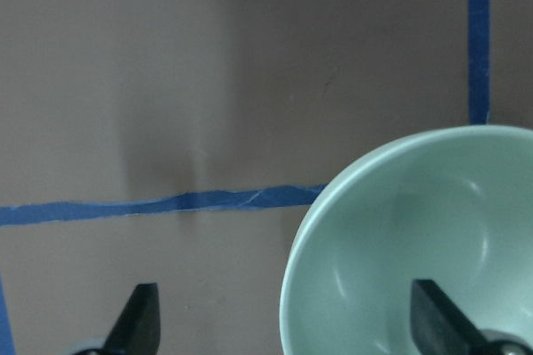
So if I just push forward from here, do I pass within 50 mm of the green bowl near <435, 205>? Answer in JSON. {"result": false}
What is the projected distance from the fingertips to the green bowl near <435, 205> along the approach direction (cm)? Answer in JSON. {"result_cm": 2.9}
